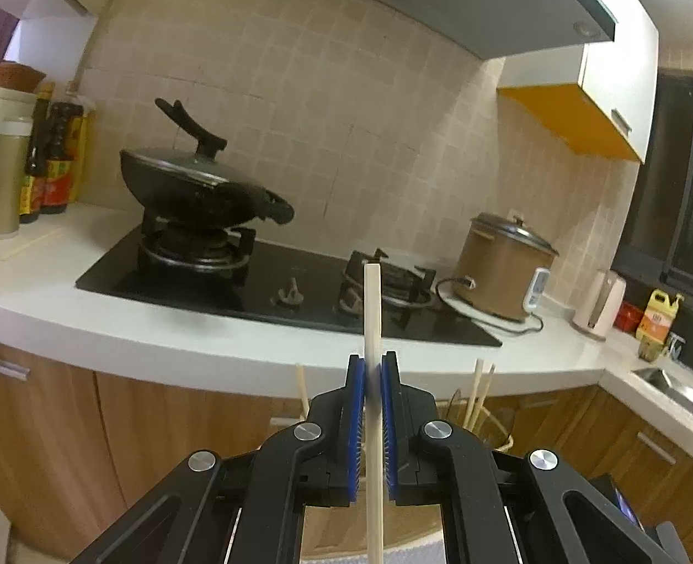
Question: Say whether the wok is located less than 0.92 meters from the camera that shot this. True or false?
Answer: true

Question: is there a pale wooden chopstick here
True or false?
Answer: true

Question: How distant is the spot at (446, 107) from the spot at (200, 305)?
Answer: ~0.905 meters

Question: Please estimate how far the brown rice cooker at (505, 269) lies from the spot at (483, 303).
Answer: I'd say 0.105 meters.

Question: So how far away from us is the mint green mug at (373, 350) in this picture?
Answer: I don't see the mint green mug anywhere in the frame.

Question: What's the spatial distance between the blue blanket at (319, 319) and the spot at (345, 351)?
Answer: I'd need a view that shows the blue blanket, and this one doesn't.

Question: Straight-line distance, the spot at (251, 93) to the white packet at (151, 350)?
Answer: I can't tell, because I don't see any white packet.

